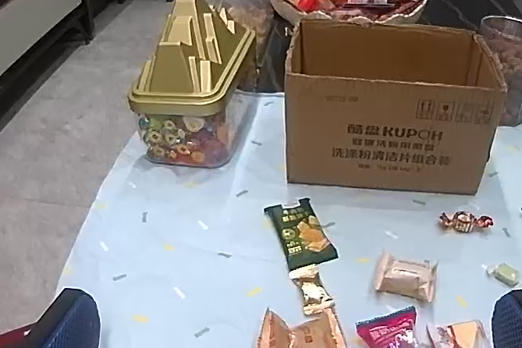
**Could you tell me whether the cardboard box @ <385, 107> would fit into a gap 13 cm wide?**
No

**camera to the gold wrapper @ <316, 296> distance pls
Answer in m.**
0.438 m

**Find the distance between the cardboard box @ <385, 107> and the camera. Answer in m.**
0.486 m

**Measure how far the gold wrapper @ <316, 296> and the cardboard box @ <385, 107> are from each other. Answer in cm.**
20.2 cm

